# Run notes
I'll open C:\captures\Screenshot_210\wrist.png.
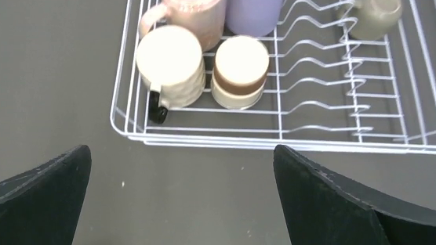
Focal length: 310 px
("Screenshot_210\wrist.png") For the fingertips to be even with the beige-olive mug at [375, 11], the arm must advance 29.6 centimeters.
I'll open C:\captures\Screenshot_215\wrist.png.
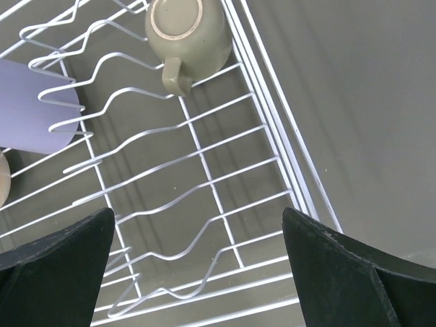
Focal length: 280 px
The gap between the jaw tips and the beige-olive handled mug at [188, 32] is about 12.9 centimeters.
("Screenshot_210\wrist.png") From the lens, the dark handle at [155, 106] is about 38.8 centimeters away.
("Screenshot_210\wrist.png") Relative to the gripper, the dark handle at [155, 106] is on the left.
